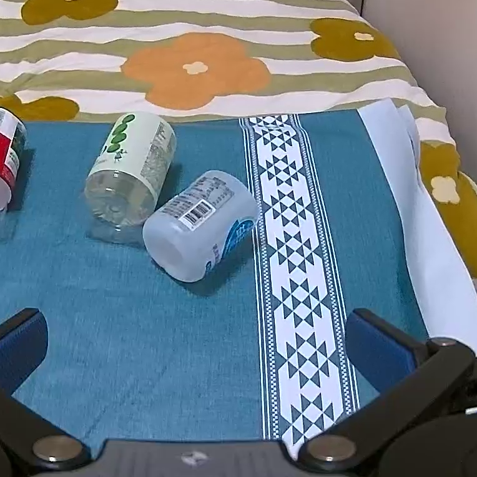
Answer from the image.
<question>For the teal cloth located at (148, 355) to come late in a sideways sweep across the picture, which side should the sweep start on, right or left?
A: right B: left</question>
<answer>A</answer>
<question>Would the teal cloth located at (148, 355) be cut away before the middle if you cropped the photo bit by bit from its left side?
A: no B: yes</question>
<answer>B</answer>
